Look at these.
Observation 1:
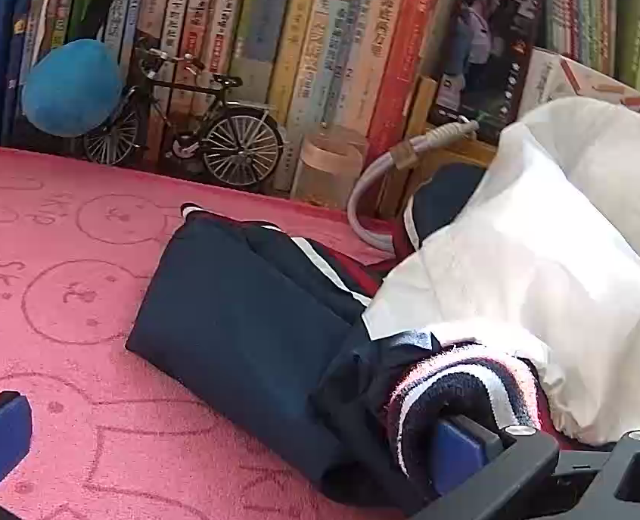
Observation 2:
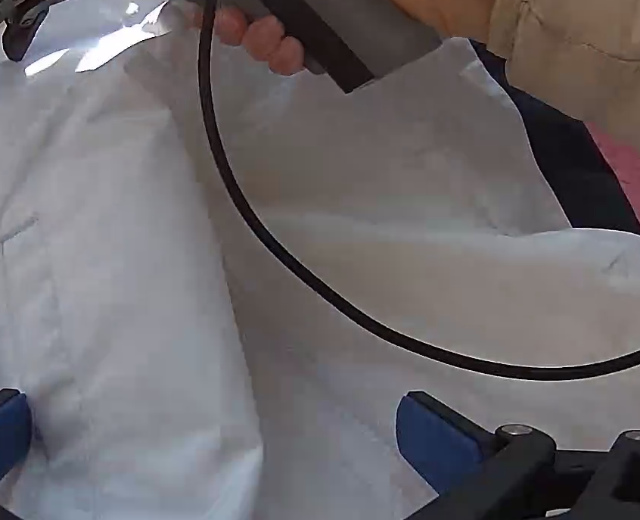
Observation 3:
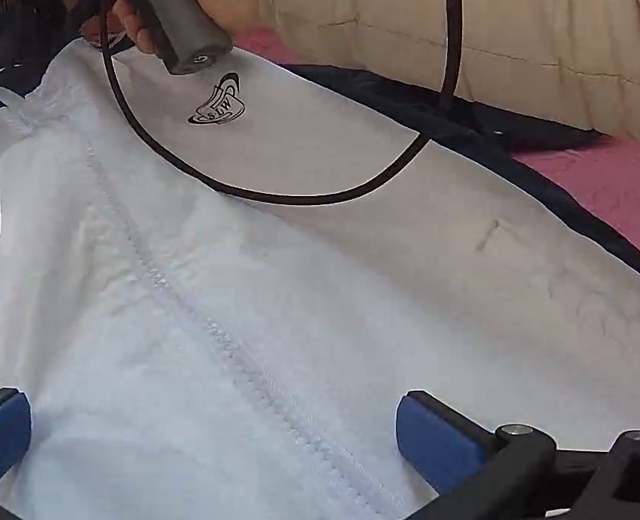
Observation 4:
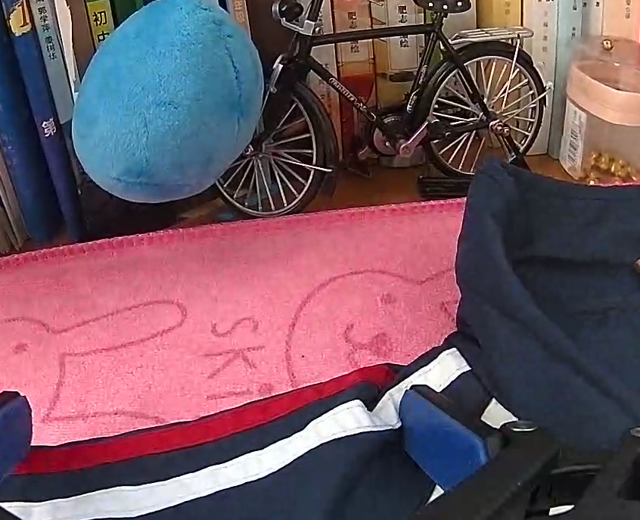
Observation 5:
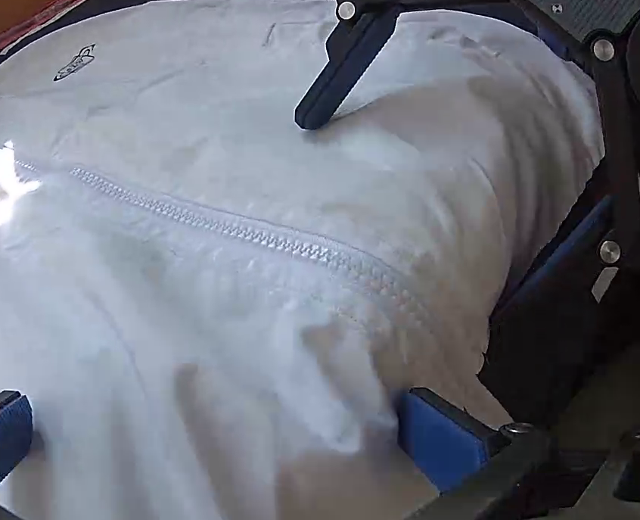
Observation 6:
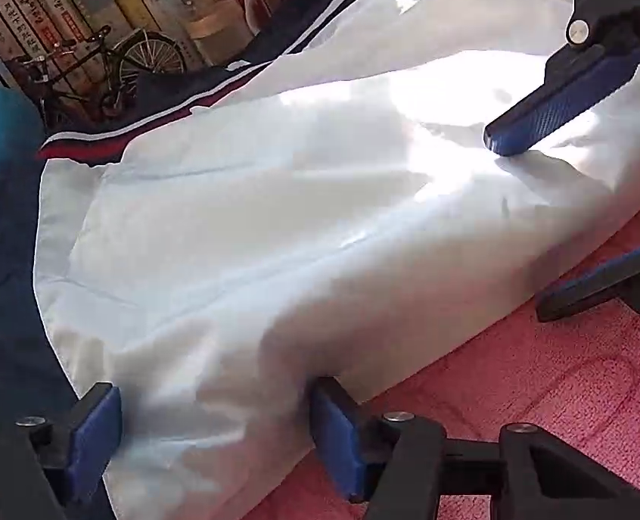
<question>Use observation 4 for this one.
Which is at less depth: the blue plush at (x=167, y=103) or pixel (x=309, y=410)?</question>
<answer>pixel (x=309, y=410)</answer>
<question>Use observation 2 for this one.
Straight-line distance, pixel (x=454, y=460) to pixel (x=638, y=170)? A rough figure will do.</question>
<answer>Looks like 0.49 meters.</answer>
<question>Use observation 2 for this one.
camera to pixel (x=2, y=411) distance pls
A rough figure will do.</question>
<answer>Estimated at 0.11 meters.</answer>
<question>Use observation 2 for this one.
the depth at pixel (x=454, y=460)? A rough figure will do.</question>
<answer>0.11 meters.</answer>
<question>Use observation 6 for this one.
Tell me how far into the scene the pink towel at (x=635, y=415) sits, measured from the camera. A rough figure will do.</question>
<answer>It's roughly 0.13 meters from the lens.</answer>
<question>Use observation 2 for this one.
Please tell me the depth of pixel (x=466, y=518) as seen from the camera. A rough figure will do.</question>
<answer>Roughly 0.07 meters from the viewpoint.</answer>
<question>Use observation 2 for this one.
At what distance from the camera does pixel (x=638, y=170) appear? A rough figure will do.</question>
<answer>That's 0.49 meters.</answer>
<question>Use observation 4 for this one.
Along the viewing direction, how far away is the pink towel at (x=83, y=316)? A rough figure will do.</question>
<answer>The depth is 0.19 meters.</answer>
